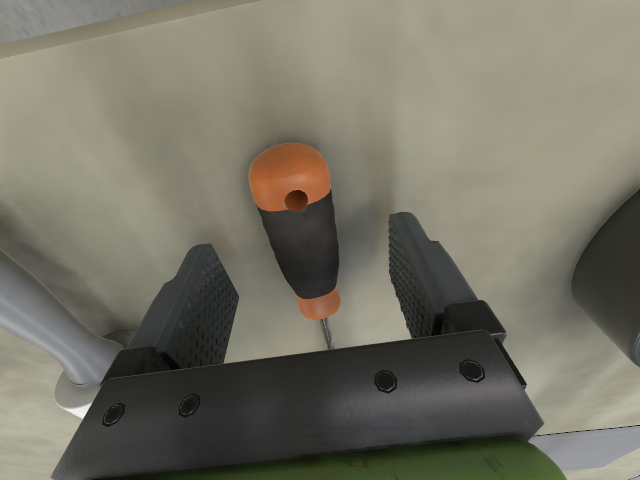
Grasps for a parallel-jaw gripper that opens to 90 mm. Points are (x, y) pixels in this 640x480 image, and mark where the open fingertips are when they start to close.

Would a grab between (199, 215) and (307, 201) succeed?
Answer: No

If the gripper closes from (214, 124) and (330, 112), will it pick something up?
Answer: No

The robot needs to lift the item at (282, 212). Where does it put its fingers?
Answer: [[259, 243], [357, 228]]

